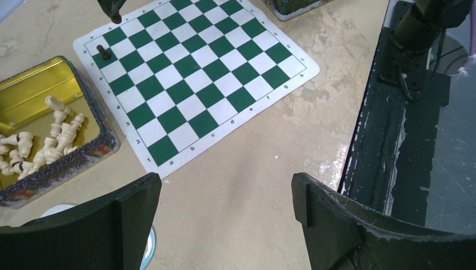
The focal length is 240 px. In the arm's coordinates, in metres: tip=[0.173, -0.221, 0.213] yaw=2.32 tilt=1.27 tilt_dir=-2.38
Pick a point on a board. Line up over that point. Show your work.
Board: pixel (205, 63)
Going straight down, the gripper lands at: (242, 217)
Gap right in the image ≈ -0.063 m
Gap up in the image ≈ 0.260 m
Image right, in the arm's axes = (cos(yaw), sin(yaw)) = (cos(2.32), sin(2.32)) = (-0.681, 0.732)
Image up, in the arm's axes = (-sin(yaw), cos(yaw)) = (-0.732, -0.681)
Move = gap right * image right + gap up * image up = -0.063 * (-0.681, 0.732) + 0.260 * (-0.732, -0.681) = (-0.147, -0.223) m
New position = tip + move = (0.173, -0.221) + (-0.147, -0.223) = (0.026, -0.444) m
Distance to move = sqrt((-0.147)^2 + (-0.223)^2) = 0.267 m
Lined up to begin with (within 0.02 m)? 0.267 >= 0.02, so no
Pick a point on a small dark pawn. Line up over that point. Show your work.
Small dark pawn: pixel (106, 55)
Going straight down, the gripper lands at: (242, 217)
Gap right in the image ≈ -0.243 m
Gap up in the image ≈ 0.276 m
Image right, in the arm's axes = (cos(yaw), sin(yaw)) = (cos(2.32), sin(2.32)) = (-0.681, 0.732)
Image up, in the arm's axes = (-sin(yaw), cos(yaw)) = (-0.732, -0.681)
Move = gap right * image right + gap up * image up = -0.243 * (-0.681, 0.732) + 0.276 * (-0.732, -0.681) = (-0.037, -0.366) m
New position = tip + move = (0.173, -0.221) + (-0.037, -0.366) = (0.136, -0.587) m
Distance to move = sqrt((-0.037)^2 + (-0.366)^2) = 0.368 m
Lined up to begin with (within 0.02 m)? 0.368 >= 0.02, so no
